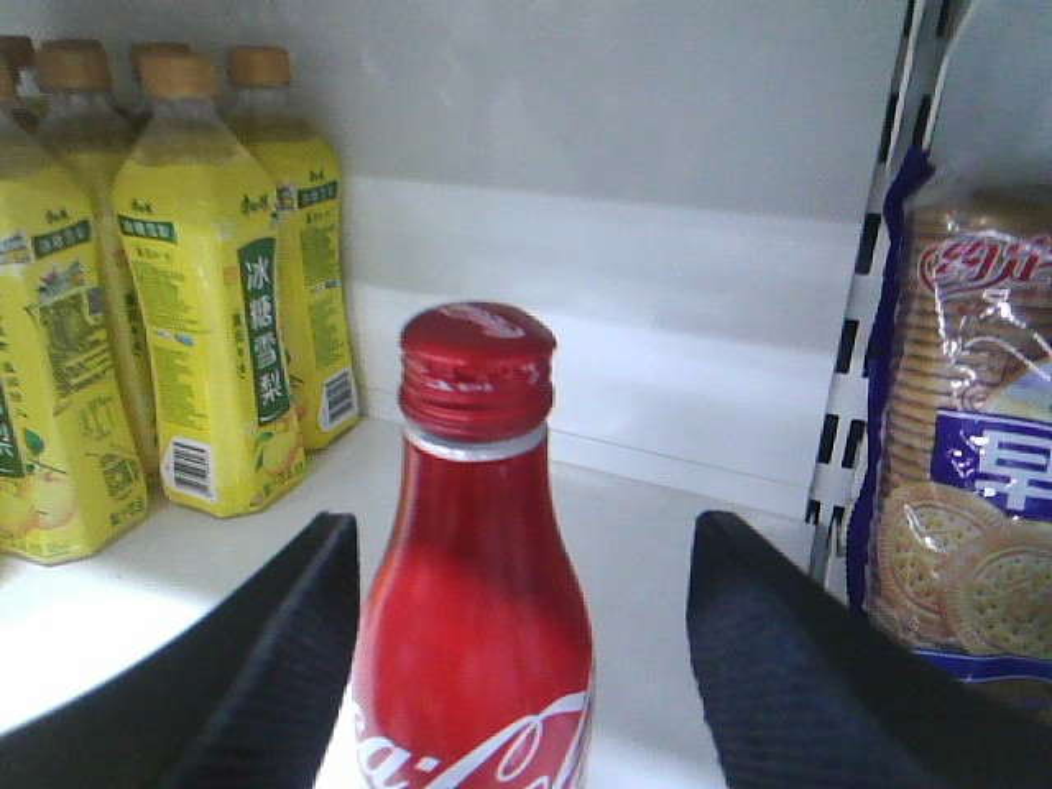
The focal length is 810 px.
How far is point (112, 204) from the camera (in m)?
0.361
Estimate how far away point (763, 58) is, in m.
0.365
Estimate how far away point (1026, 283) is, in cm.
28.9
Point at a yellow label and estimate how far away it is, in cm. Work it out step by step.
Position in the image: (71, 472)
Endpoints: (73, 184), (73, 558)
Size in the image = 558 − 184 = 374 px
Actual size ≈ 16.3 cm
Distance from the camera = focal length × actual size ÷ size in the image = 810 × 16.3 ÷ 374 = 35.3 cm
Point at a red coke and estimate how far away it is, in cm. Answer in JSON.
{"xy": [472, 656], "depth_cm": 15.2}
